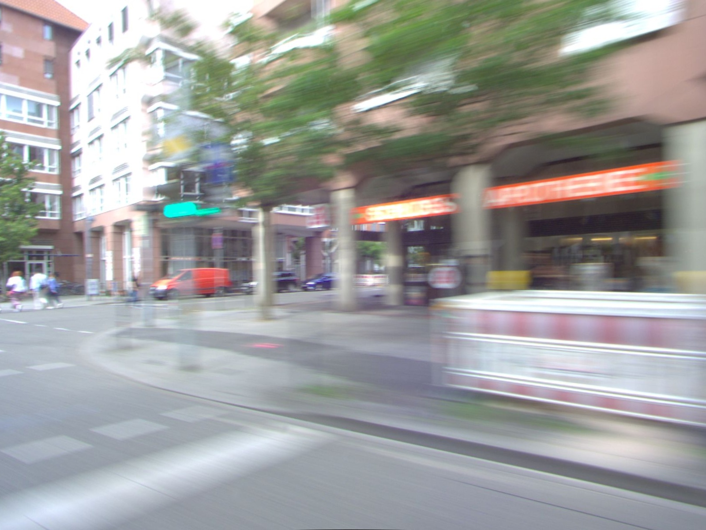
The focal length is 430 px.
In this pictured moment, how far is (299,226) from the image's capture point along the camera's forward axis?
116 feet

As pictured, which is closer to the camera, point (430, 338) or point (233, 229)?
point (430, 338)

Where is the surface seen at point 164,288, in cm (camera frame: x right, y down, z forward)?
(-1115, 131, 2549)

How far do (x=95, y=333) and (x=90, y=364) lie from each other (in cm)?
411

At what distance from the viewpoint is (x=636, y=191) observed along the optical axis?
9.47 meters

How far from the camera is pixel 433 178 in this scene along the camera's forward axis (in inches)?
622

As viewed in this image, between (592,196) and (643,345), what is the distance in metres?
7.21

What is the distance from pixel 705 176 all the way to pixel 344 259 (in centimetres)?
996

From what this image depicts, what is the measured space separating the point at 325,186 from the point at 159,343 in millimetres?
8511

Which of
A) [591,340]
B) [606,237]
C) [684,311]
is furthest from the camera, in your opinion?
[606,237]

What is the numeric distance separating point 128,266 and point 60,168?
12359 mm

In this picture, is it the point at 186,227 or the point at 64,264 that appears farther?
the point at 64,264

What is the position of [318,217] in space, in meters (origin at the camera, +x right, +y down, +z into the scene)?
(-1.43, -1.86, 17.90)

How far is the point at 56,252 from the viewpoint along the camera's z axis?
3587cm

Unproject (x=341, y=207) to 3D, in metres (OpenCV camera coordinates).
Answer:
(-0.40, -1.96, 15.39)

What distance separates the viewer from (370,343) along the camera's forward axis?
891 centimetres

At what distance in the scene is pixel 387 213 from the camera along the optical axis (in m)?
14.1

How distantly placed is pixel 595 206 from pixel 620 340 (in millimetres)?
14767

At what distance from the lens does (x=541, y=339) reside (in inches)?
171

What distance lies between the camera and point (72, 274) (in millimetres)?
36707

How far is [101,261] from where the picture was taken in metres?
34.5

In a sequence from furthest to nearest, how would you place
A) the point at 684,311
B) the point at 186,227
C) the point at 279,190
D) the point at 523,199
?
the point at 279,190, the point at 523,199, the point at 186,227, the point at 684,311

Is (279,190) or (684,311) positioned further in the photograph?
(279,190)
